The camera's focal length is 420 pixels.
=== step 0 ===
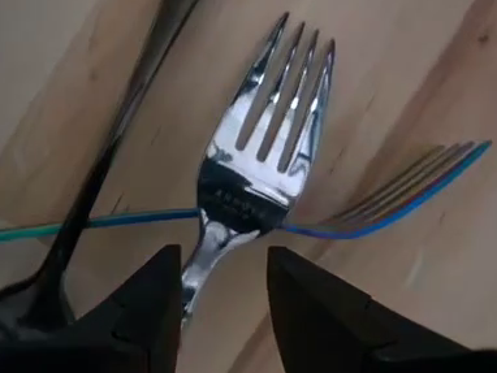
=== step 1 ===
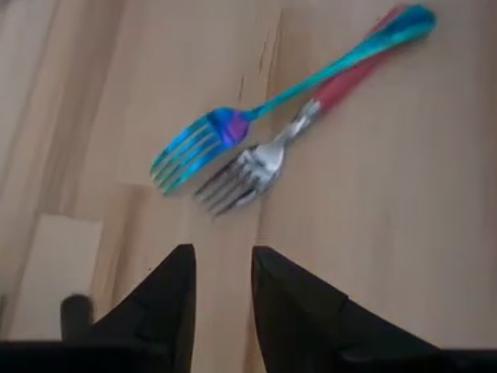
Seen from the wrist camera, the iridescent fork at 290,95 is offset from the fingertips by 2 inches right.
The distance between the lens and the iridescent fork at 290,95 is 10 inches.
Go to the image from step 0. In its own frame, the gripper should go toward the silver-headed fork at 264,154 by 0 inches right and 1 inch up.
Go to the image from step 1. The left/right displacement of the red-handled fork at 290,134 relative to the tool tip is 2 inches right.
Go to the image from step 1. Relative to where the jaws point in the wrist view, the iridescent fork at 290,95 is 1 inch up.
